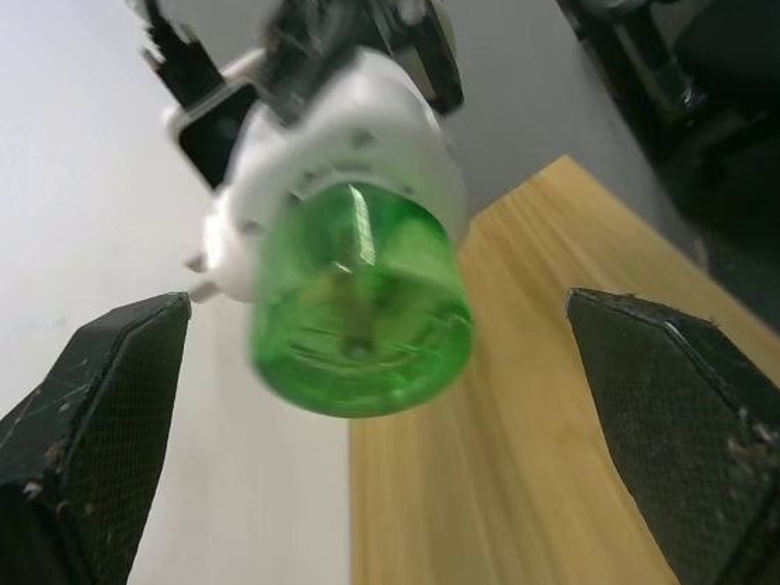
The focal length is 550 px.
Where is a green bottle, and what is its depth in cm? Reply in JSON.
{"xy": [361, 328], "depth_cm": 11.2}
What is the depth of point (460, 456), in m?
0.406
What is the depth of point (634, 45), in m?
0.959
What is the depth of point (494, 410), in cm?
41.2
